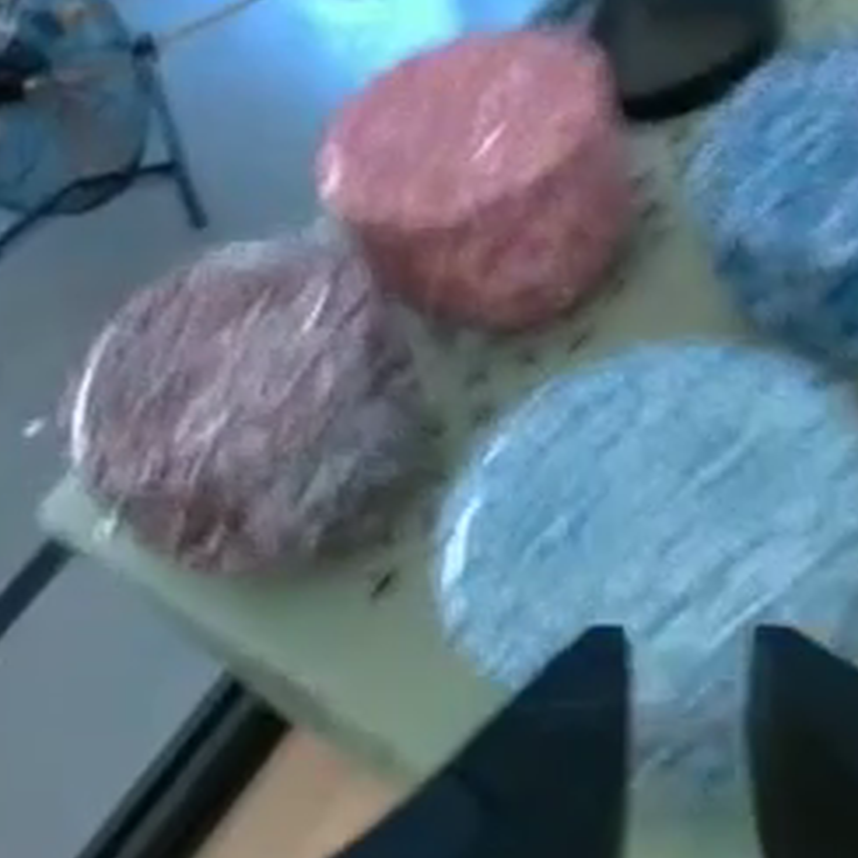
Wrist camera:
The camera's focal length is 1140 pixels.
[request] Quick one: depth of the pink disc at (478, 187)? Measure in m. Reply in plain English.
[reply] Looking through the camera, the pink disc at (478, 187) is about 0.209 m away.
[request] To pick up the pink disc at (478, 187), how wide is it across? Measure in m. Reply in plain English.
[reply] A gripper closing on the pink disc at (478, 187) needs an opening of about 0.057 m.
